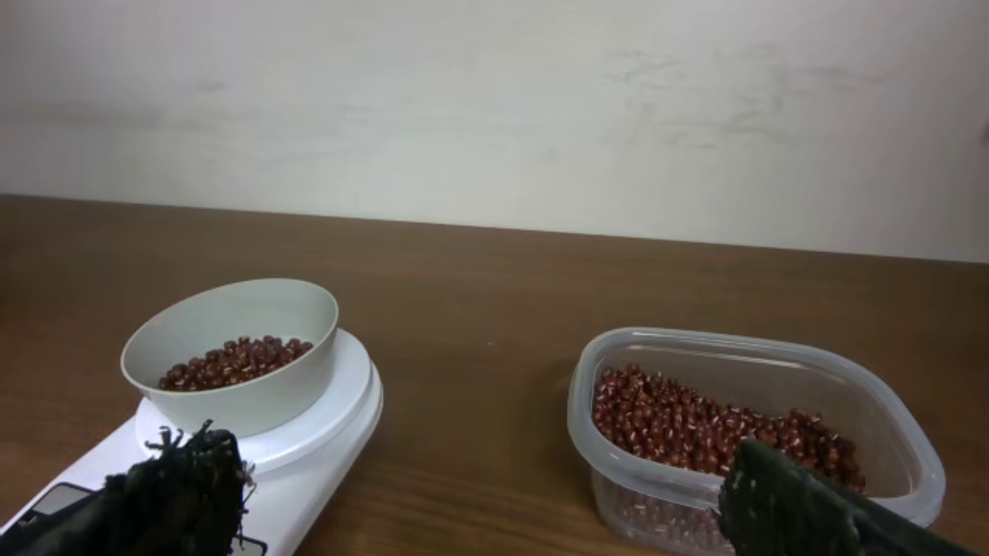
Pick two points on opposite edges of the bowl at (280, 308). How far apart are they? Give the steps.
Real size ≈ 11.3 cm
Edge pixels: (122, 356), (328, 356)
Size in the image = 328 - 122 = 206 px
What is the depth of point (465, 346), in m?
0.42
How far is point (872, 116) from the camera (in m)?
0.50
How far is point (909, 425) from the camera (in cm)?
23.5
